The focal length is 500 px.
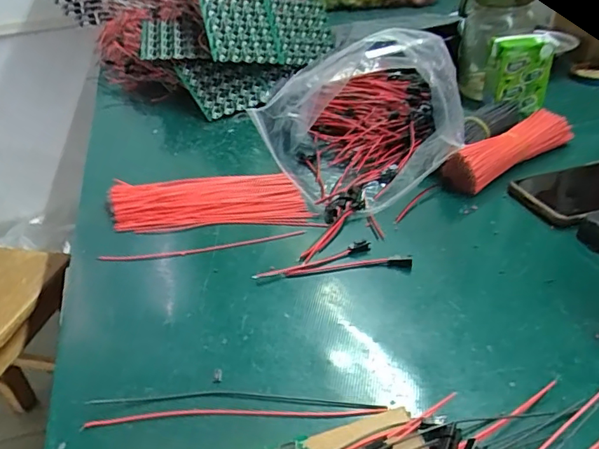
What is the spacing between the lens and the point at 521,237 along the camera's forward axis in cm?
42.7

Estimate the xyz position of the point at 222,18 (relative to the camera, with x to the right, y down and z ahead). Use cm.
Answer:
(-10.3, -27.6, 67.5)

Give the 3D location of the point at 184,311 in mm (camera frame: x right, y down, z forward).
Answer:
(-83, 63, 364)

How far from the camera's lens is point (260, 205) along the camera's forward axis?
1.539 feet

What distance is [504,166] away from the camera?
505mm

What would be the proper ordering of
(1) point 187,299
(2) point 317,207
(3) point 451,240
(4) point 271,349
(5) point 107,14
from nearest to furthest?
(4) point 271,349
(1) point 187,299
(3) point 451,240
(2) point 317,207
(5) point 107,14

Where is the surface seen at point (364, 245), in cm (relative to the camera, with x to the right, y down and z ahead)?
(5.4, 1.7, 42.0)

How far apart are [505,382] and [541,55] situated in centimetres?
44.3

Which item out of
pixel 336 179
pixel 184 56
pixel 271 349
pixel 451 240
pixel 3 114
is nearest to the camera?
pixel 271 349

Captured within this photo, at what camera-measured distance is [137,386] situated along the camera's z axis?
1.000 feet

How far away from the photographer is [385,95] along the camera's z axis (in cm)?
60.8

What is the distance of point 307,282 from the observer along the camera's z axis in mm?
387

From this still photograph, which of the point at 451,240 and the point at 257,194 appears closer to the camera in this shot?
the point at 451,240

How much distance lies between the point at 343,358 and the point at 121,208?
259 mm

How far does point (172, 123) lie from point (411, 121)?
0.327m

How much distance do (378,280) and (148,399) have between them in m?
0.186

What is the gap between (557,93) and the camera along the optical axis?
0.631 meters

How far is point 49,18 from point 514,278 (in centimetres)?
122.1

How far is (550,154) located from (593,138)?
0.245 ft

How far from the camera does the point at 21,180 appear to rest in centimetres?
149.6

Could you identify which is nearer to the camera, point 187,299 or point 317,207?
point 187,299

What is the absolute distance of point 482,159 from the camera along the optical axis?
19.08 inches

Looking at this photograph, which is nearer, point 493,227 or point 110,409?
point 110,409
